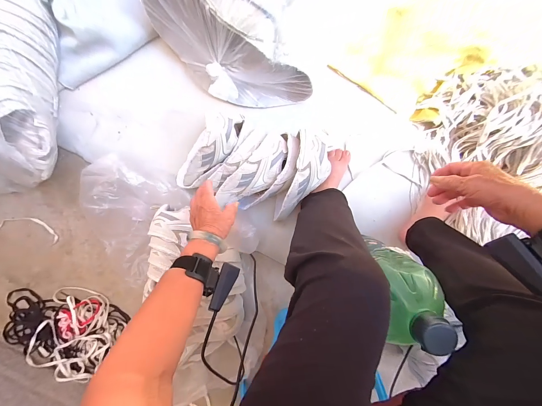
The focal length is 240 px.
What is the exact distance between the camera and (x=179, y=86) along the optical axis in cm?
62.4

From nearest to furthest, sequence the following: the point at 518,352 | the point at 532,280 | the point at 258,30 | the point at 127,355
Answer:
1. the point at 127,355
2. the point at 532,280
3. the point at 518,352
4. the point at 258,30

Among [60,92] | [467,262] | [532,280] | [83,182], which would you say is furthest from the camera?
[60,92]

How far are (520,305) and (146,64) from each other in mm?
873

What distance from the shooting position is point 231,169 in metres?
0.549

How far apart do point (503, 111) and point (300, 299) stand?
0.659m

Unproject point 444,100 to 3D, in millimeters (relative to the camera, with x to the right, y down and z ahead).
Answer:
(443, -263, 614)

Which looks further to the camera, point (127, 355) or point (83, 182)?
point (83, 182)

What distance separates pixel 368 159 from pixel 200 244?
505 mm

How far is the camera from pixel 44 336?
67.0 cm

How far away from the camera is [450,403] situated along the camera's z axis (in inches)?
12.21

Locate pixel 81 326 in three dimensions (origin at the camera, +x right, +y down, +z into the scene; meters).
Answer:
(-0.519, 0.339, 0.657)

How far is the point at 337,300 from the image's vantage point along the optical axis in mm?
293

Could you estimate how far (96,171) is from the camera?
0.557m

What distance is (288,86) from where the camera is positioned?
1.869 feet

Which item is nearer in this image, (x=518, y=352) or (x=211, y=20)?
(x=518, y=352)

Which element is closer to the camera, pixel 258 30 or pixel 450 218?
pixel 258 30

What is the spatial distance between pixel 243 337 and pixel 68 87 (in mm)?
825

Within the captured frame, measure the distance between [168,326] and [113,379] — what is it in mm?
64

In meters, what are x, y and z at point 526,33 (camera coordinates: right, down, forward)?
(0.870, -0.577, 0.819)

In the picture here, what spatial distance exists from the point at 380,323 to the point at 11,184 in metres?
0.866

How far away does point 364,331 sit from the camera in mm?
289

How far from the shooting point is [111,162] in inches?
21.85
